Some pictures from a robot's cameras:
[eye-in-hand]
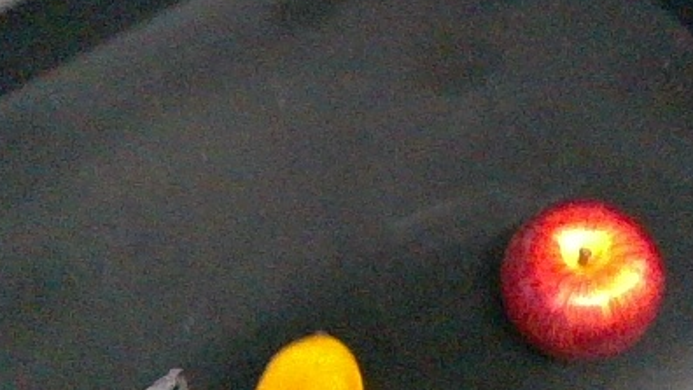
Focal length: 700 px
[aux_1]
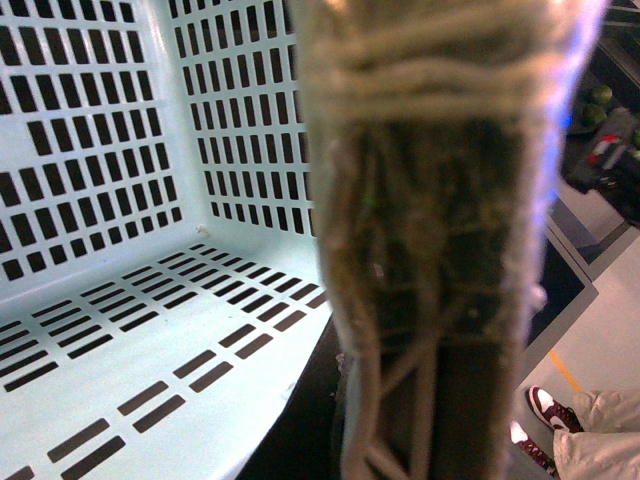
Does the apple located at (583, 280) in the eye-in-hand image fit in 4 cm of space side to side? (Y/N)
N.
